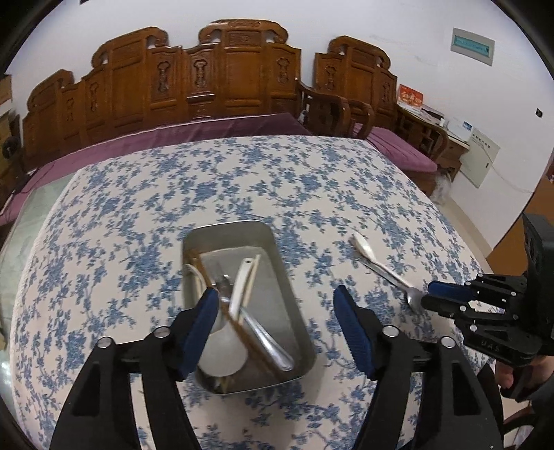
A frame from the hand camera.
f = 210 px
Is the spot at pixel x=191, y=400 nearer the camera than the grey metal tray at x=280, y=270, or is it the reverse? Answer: The spot at pixel x=191, y=400.
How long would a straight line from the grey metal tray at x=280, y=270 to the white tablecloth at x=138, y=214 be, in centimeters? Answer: 30.0 cm.
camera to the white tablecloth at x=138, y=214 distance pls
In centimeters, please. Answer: 35.5 cm.
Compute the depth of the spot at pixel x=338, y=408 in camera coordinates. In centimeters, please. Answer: 18.0 cm.
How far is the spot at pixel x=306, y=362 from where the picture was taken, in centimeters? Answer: 21.7 cm.
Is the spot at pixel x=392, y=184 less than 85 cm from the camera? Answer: Yes.
